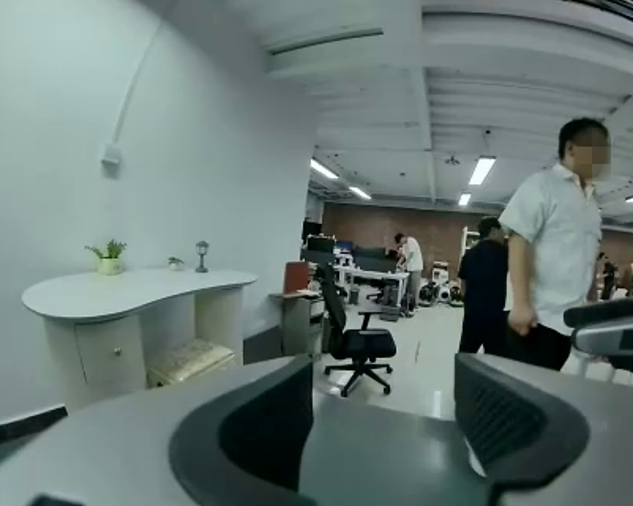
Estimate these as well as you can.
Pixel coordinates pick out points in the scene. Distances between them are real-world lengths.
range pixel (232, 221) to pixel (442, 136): 290 cm.
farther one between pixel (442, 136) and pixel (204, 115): Pixel (442, 136).
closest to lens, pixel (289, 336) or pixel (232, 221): Pixel (232, 221).
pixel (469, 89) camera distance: 167 cm.
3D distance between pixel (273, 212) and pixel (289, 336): 134 cm.
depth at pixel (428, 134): 243 cm.
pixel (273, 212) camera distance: 241 cm.
